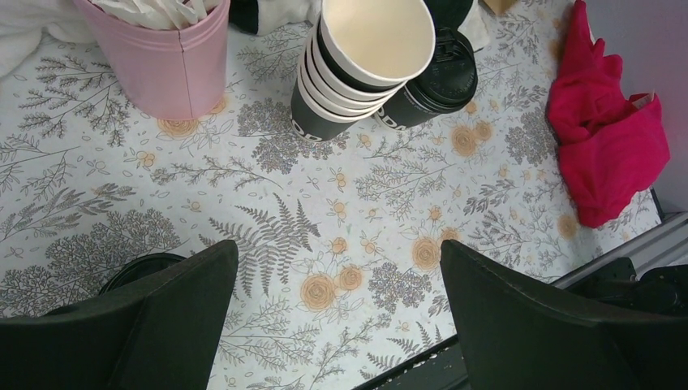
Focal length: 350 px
The side of the gripper that the lid seen at [448, 81] is on is the right.
Only counting the approach direction, the lid seen at [448, 81] is forward of the fingertip plane by 9 inches.
The lateral shift required before the jaws line up with the pink cup is 5 inches left.
The approach depth from the fingertips to the pink cup is about 6 inches.
